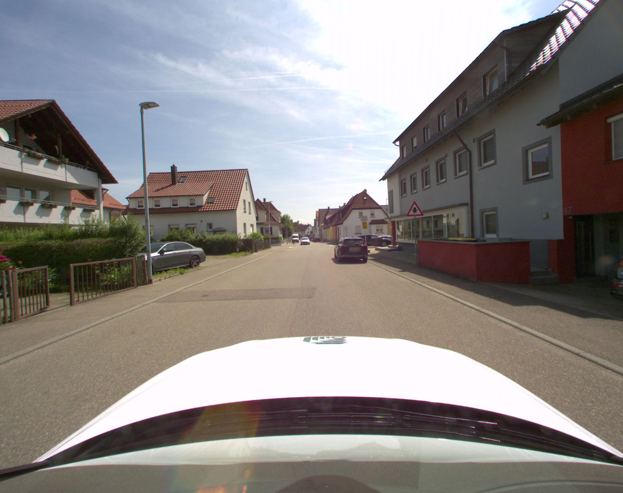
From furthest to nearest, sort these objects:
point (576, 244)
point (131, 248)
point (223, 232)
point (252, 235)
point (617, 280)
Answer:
point (252, 235) → point (223, 232) → point (131, 248) → point (576, 244) → point (617, 280)

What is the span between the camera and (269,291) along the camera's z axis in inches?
308

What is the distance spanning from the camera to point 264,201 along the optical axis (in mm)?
61752

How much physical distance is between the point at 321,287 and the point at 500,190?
862 cm

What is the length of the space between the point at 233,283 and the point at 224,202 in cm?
2005

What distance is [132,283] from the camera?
9095 millimetres

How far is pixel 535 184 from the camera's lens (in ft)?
29.3

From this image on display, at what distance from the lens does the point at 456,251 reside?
913 cm

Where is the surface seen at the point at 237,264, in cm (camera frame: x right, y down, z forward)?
(-429, 104, 1573)

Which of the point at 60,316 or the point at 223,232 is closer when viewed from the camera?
the point at 60,316

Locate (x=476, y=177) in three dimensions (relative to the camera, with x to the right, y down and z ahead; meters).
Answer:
(7.73, -3.19, 11.99)

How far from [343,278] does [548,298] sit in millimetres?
5772

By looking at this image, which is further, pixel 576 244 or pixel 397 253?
pixel 397 253

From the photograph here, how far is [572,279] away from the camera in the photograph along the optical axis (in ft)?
26.6

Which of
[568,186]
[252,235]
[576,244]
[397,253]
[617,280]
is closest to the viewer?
[617,280]

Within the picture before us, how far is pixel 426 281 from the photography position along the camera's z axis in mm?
8391

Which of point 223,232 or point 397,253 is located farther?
point 223,232

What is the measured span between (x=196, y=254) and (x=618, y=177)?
16.2 m

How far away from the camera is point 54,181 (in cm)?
1688

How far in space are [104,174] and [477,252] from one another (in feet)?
79.5

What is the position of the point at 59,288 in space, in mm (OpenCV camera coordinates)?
(-8226, 1353, 9047)

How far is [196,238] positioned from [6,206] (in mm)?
11610

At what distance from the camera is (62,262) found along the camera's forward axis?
9630 mm
